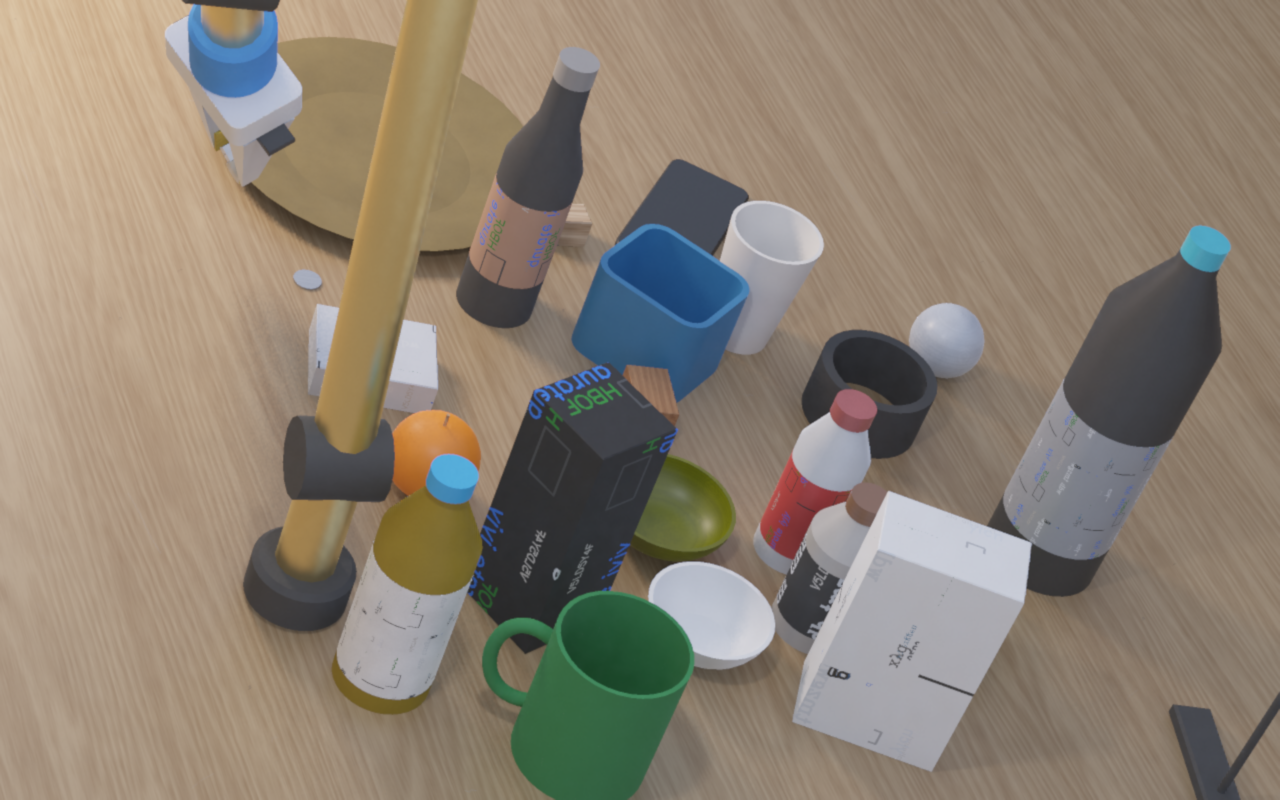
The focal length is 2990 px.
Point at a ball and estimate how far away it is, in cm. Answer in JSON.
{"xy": [948, 339], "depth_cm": 232.4}
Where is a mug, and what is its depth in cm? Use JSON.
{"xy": [583, 716], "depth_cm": 186.3}
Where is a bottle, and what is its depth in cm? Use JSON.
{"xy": [410, 593], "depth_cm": 185.1}
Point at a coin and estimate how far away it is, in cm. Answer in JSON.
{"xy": [307, 280], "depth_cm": 221.6}
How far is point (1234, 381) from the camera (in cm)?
248.3
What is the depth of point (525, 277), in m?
2.22
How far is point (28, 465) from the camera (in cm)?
199.1
